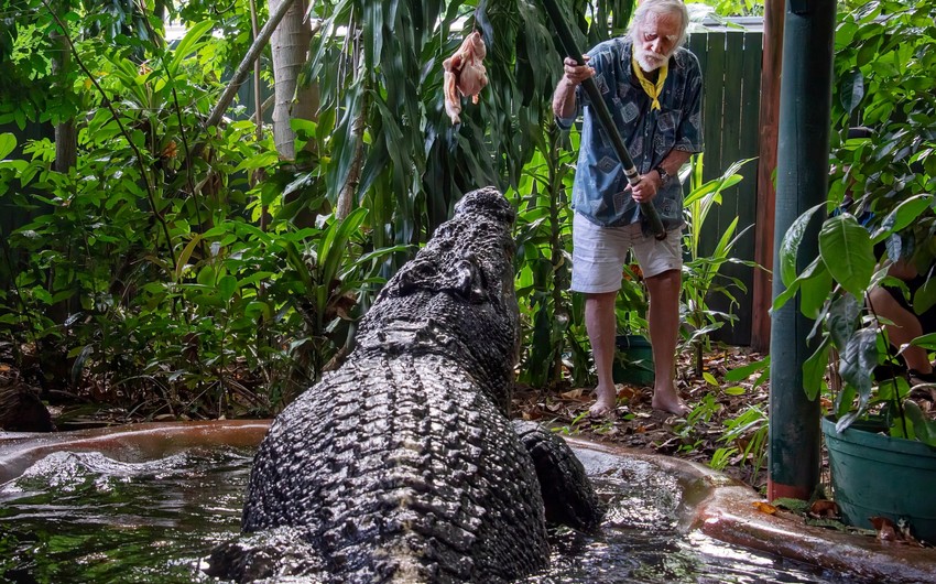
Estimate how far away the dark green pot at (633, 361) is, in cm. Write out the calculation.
Endpoints: (633, 334), (633, 385)
True span ~ 29.5 cm
Span in pixels = 385 - 334 = 51 px
Focal length ~ 910 px
Distance = focal length * true span / span in pixels = 910 * 29.5 / 51 = 526.4 cm
